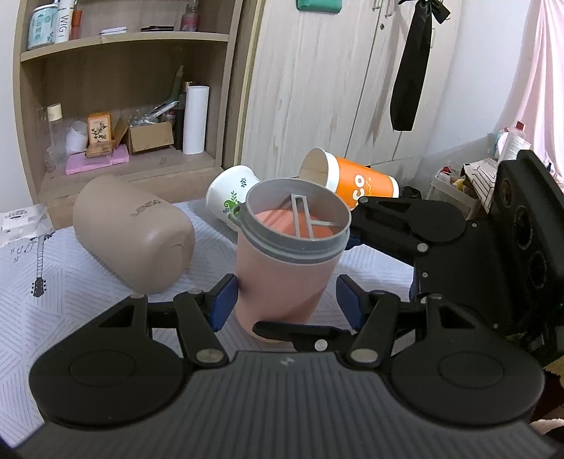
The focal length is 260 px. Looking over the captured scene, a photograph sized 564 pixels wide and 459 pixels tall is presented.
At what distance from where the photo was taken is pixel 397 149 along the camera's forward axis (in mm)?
1068

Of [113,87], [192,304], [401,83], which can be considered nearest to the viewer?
[192,304]

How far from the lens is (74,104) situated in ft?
1.709

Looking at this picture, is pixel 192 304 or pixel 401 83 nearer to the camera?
pixel 192 304

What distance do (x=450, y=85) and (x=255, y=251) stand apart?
1.475 m

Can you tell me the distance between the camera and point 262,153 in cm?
63.5

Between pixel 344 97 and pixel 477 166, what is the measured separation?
17.13 inches

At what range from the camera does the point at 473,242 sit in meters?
0.137

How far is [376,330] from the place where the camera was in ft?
0.236

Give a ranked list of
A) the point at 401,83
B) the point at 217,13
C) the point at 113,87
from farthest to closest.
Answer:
the point at 401,83
the point at 113,87
the point at 217,13

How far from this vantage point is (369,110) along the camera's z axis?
2.564ft

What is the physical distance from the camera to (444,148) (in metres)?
1.199

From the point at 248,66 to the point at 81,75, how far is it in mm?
499

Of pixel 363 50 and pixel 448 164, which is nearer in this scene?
pixel 363 50

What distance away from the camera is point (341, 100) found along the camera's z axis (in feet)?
2.243

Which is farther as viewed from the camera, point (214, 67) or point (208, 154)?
point (208, 154)

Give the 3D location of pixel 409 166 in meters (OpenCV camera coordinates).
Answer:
(0.664, -0.278, 1.265)

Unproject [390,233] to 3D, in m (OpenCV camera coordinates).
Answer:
(0.071, 0.010, 0.166)

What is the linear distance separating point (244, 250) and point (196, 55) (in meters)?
0.704

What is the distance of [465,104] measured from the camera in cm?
102.5

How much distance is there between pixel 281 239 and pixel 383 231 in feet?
0.273

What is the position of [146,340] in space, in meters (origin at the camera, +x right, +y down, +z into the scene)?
(-0.038, 0.033, 0.059)

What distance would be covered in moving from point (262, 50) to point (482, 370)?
591 mm
